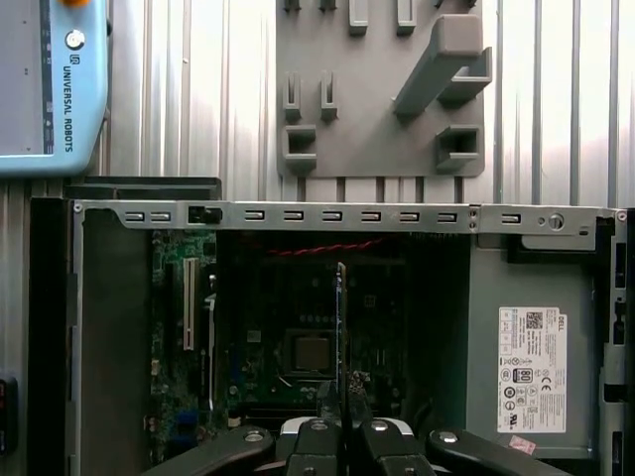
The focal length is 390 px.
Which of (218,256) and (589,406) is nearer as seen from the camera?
(589,406)

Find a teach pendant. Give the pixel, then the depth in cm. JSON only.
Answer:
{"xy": [50, 80], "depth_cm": 36.3}

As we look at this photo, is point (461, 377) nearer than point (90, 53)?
Yes

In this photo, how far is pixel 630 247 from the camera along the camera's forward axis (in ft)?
0.75

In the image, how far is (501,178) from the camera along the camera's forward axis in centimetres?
39.5

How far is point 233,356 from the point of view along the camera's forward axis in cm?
37.8

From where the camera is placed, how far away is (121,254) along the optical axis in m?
0.33

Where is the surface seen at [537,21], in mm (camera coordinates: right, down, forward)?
(226, -227, 397)

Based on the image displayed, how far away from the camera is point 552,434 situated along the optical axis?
0.24 meters

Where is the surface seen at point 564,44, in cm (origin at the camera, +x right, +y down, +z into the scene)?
(25.3, -20.4, 39.7)

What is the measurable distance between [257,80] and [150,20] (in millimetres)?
125

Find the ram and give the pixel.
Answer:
(339, 317)

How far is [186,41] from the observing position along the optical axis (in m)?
0.39

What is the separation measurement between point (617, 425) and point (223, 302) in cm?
27.9

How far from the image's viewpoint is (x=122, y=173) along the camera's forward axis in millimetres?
391

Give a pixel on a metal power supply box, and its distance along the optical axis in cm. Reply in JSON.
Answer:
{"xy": [531, 368], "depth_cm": 23.9}

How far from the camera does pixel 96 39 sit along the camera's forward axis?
1.182 ft

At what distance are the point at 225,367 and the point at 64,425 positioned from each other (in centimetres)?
13.4

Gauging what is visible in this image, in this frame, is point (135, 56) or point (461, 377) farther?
point (135, 56)

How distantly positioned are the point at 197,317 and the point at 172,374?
0.211 feet
